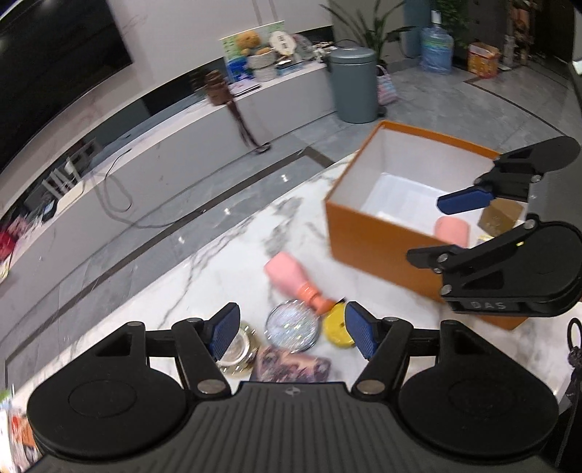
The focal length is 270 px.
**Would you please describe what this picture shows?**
A black robotic gripper is above a white marbled table holding several small objects and an open cardboard box, with another black robot arm reaching over the box and a grey tiled floor behind.

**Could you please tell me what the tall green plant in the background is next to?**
A grey bin

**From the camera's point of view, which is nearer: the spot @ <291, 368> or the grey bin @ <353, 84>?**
the spot @ <291, 368>

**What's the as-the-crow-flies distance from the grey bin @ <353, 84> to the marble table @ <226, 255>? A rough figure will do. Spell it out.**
one hundred seventeen centimetres

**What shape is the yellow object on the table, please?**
Round

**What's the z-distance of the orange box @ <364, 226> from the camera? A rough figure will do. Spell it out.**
twenty-eight centimetres

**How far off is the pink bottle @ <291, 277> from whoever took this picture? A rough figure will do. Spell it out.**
thirty-four centimetres

